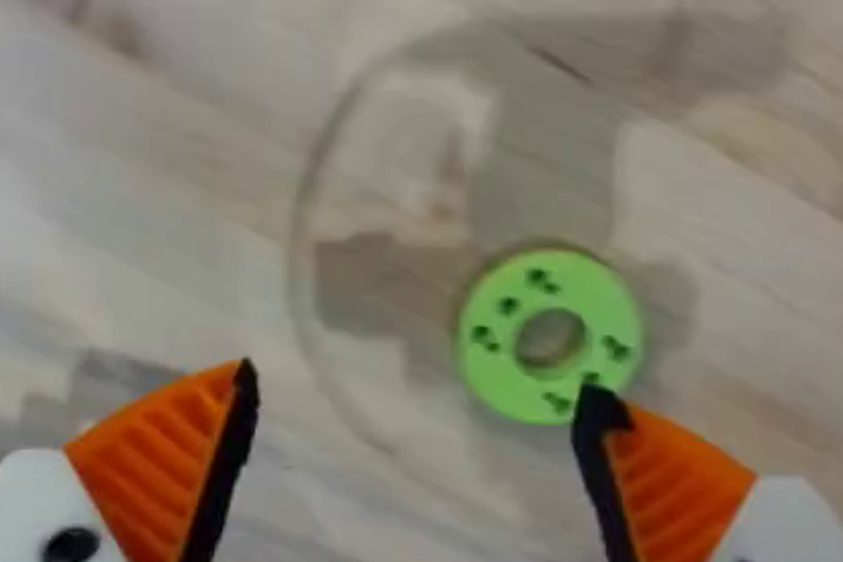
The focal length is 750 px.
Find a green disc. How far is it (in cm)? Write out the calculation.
Pixel: (550, 283)
Opposite edges: (468, 381), (625, 286)
Apparent size = √((625 - 468)² + (381 - 286)²) = 184 px
True size ≈ 8.8 cm
Distance from the camera = focal length × true size / apparent size = 750 × 8.8 / 184 = 35.9 cm
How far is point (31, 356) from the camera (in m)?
0.404
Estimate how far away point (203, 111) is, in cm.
35.9
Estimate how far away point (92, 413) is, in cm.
41.4
